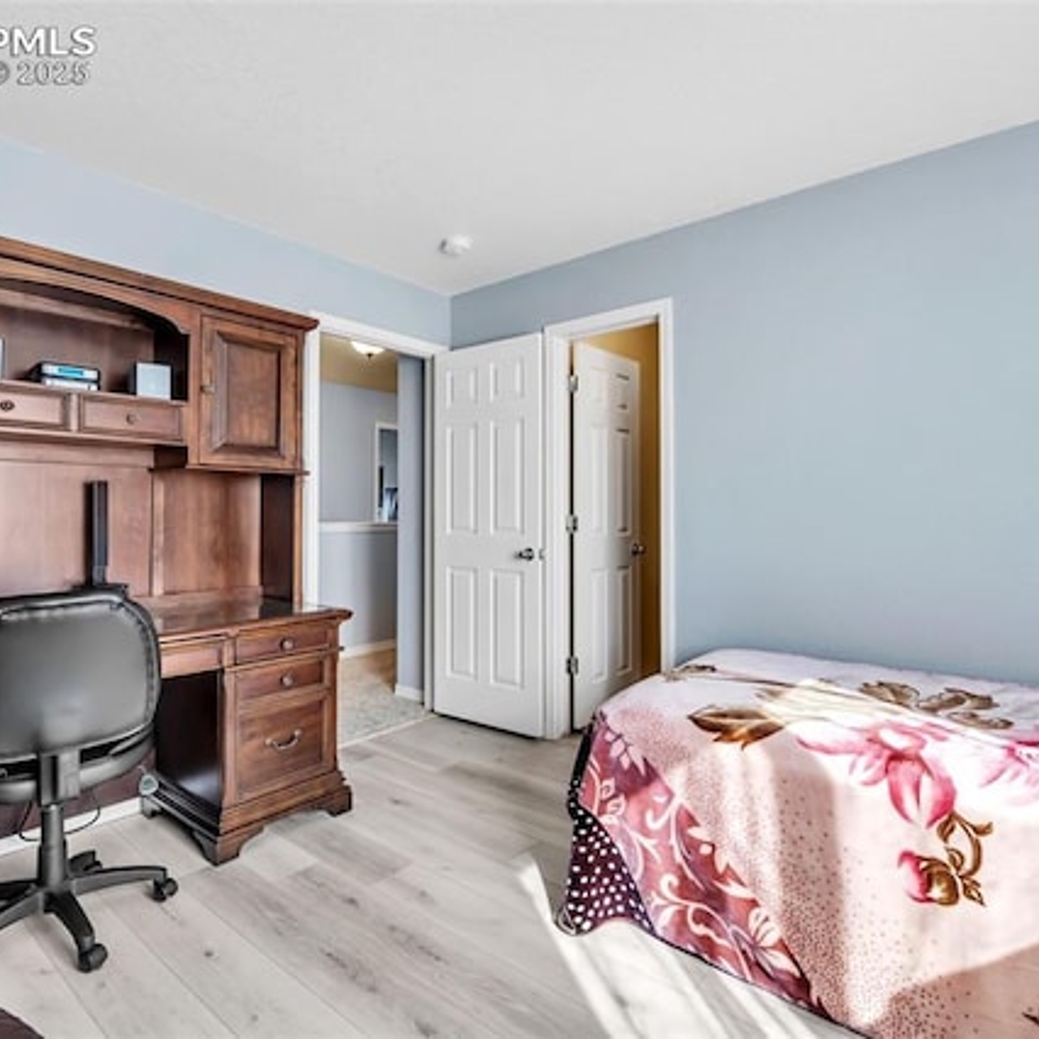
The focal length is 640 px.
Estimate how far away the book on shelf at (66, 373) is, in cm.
227.9
